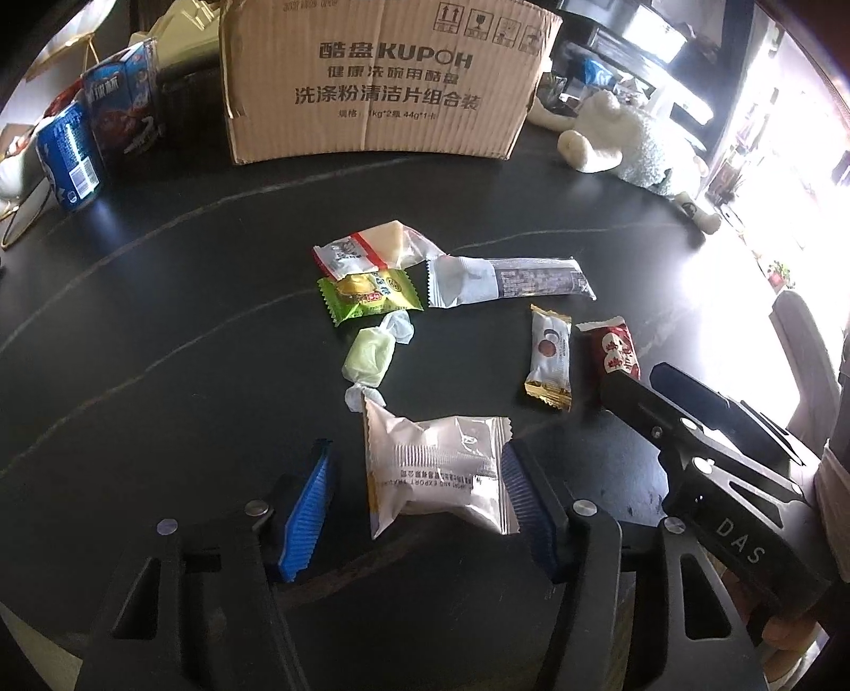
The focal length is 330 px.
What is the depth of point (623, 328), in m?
0.164
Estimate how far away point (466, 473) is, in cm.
11.3
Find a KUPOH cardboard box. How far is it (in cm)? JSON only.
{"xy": [411, 99], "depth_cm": 17.8}
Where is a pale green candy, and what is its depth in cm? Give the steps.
Location: (370, 356)
Edge pixels: (350, 347), (389, 364)
Size in the image = sqrt((389 - 350)^2 + (364 - 347)^2) = 43 px
Real size ≈ 1.8 cm
Distance = focal length * real size / size in the image = 330 * 1.8 / 43 = 13.8 cm
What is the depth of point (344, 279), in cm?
14.5
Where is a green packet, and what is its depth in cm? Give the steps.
Location: (385, 291)
Edge pixels: (325, 303), (413, 286)
Size in the image = sqrt((413 - 325)^2 + (303 - 286)^2) = 90 px
Real size ≈ 4.3 cm
Distance = focal length * real size / size in the image = 330 * 4.3 / 90 = 15.8 cm
